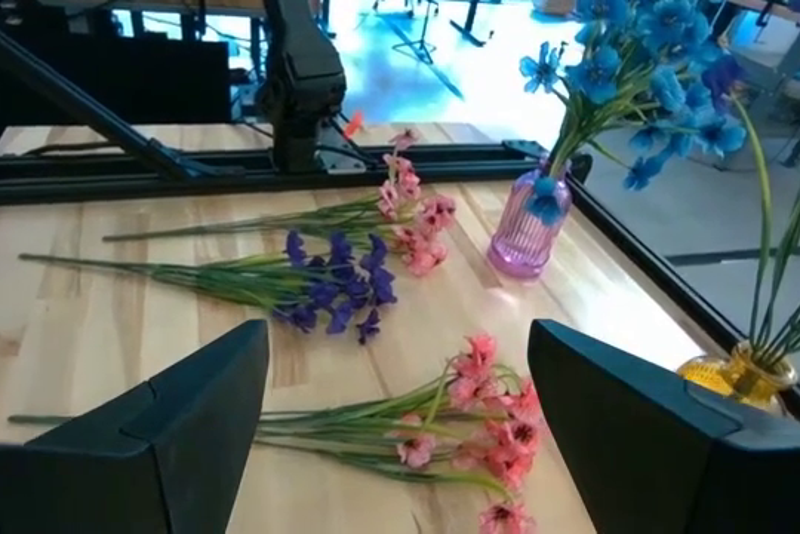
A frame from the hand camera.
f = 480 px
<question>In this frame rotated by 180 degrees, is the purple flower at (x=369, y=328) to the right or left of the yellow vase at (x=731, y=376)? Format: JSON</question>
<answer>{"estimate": "right"}</answer>
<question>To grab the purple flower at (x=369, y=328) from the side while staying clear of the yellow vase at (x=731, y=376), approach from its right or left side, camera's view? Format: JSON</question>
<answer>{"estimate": "left"}</answer>
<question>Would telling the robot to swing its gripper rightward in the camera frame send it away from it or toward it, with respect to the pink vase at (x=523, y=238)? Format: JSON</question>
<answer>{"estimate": "toward it"}</answer>
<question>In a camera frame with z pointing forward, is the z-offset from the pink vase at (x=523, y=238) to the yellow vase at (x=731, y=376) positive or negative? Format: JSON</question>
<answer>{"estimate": "negative"}</answer>
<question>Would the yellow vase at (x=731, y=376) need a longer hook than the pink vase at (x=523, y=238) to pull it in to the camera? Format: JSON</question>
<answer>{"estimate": "no"}</answer>
